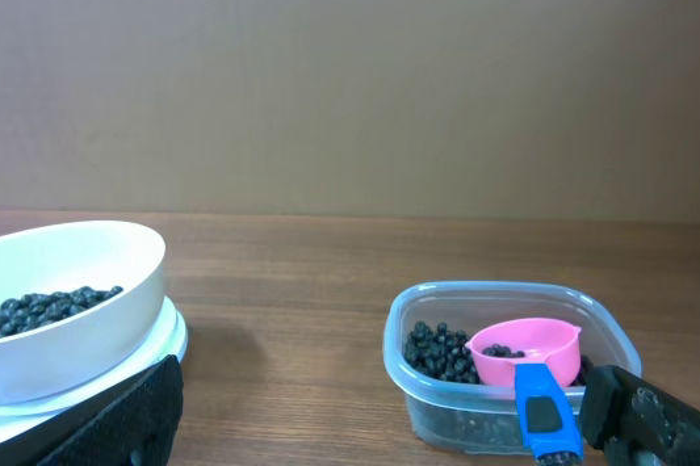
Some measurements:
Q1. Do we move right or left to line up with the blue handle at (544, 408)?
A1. Right, no doubt.

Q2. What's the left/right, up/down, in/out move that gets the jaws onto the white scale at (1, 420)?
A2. 25.0 cm left, 15.4 cm down and 12.2 cm forward.

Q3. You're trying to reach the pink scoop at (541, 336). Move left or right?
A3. Right, that's it.

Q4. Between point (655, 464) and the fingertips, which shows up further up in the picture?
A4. The fingertips are further up in the picture.

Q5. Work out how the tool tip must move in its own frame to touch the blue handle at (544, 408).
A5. You'd move 7.4 cm right, 9.3 cm down and 7.9 cm forward.

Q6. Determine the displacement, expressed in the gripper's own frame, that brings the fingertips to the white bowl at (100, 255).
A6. In the end effector's frame, the offset from the fingertips to the white bowl at (100, 255) is 25.8 cm left, 10.5 cm down and 25.6 cm forward.

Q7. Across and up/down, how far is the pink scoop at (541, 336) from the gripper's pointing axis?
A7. In gripper coordinates, pointing the fingers straight at the pink scoop at (541, 336) calls for a shift of 11.4 cm right and 13.7 cm down.

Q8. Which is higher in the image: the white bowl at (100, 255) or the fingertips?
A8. In the image, the white bowl at (100, 255) appears higher than the fingertips.

